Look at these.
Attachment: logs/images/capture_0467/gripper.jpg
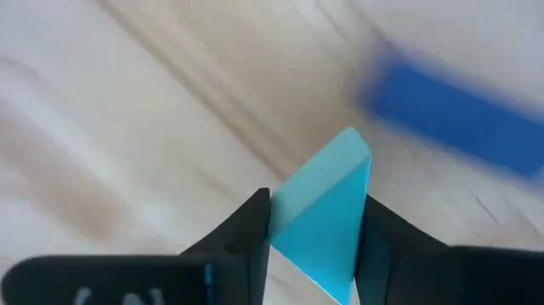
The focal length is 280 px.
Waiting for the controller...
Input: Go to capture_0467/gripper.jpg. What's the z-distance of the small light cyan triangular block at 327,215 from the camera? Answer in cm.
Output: Approximately 8.1 centimetres
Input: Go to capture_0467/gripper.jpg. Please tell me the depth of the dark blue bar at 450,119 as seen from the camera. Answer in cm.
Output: Approximately 11.9 centimetres
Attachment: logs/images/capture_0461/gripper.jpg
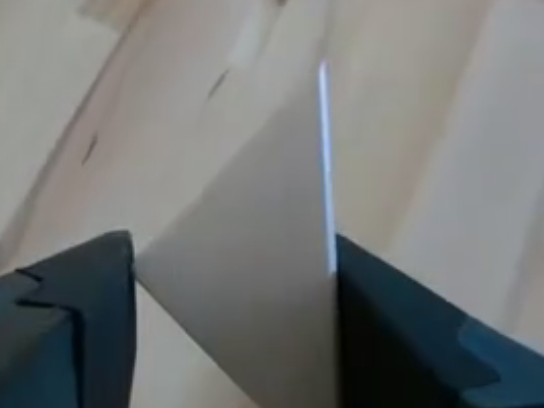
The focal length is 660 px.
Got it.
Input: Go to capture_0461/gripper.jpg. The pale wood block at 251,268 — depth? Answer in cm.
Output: Approximately 9.6 centimetres
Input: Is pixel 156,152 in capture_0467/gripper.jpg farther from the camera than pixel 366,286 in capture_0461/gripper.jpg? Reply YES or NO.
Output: YES
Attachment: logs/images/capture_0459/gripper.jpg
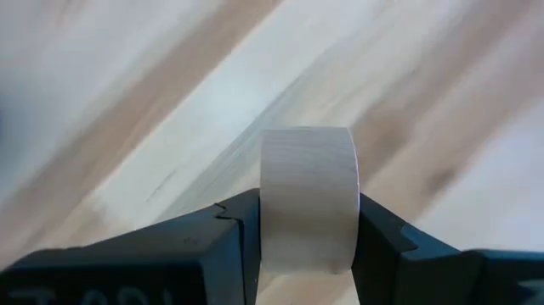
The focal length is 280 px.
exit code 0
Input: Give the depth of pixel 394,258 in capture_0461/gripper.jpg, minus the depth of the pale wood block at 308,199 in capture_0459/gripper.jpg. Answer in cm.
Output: 17.0 centimetres
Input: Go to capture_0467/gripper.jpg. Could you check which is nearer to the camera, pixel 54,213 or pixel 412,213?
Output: Pixel 412,213
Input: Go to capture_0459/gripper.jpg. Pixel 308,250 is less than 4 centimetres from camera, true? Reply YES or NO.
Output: NO
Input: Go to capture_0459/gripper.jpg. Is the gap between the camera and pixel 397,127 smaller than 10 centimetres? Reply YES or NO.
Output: NO
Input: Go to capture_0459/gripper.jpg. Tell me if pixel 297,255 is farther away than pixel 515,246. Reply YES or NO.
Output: NO
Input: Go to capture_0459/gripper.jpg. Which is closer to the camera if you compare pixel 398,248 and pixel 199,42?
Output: Pixel 398,248
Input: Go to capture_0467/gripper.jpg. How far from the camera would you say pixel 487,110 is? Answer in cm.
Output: Approximately 11.5 centimetres
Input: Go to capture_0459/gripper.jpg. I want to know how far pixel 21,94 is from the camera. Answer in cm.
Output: Approximately 17.9 centimetres
